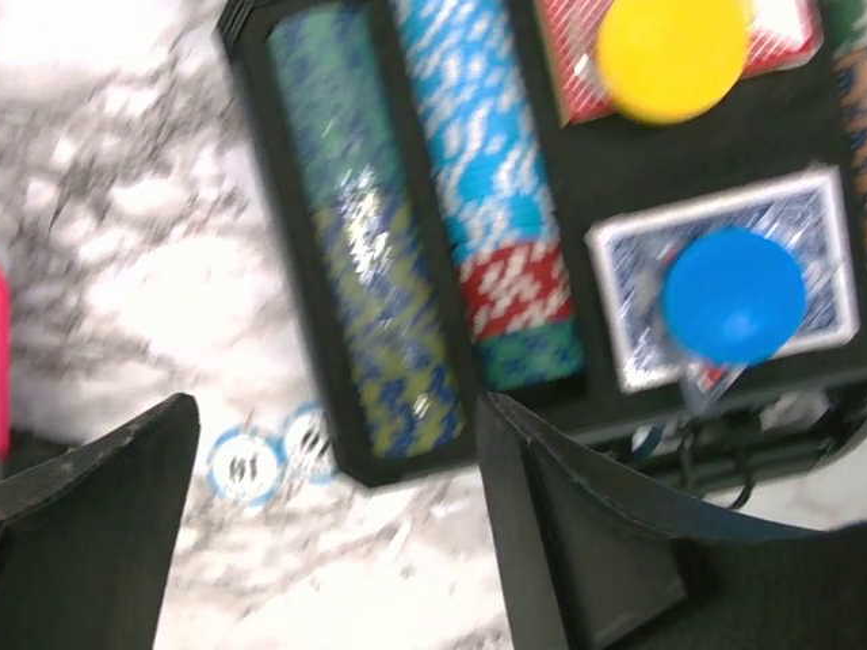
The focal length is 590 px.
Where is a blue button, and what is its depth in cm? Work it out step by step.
Pixel: (733, 297)
Edge pixels: (688, 351), (779, 244)
Apparent span = √((779 − 688)² + (351 − 244)²) = 140 px
Actual span ≈ 4.9 cm
Depth = focal length × actual span ÷ apparent span = 590 × 4.9 ÷ 140 = 20.6 cm
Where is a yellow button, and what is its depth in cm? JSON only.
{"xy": [673, 56], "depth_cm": 19.8}
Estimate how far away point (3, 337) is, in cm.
26.2
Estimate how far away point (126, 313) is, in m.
0.30
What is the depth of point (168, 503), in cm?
12.4
